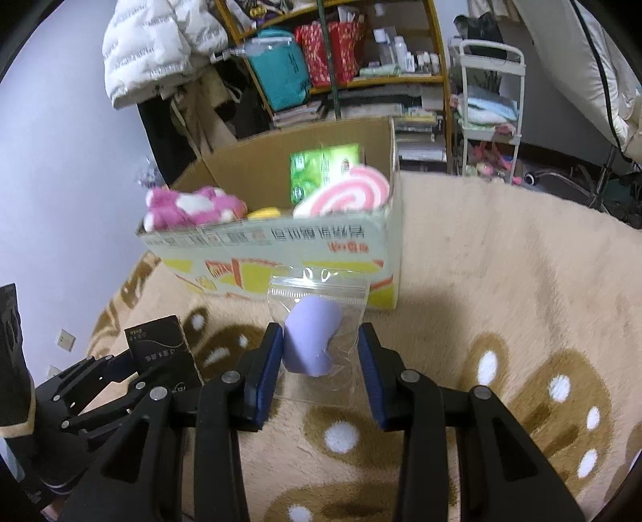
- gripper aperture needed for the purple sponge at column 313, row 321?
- roughly 2.3 cm
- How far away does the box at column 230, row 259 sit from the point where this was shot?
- roughly 19.0 cm
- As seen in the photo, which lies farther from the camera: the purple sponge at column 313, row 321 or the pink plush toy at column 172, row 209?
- the pink plush toy
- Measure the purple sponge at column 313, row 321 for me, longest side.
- roughly 4.0 cm
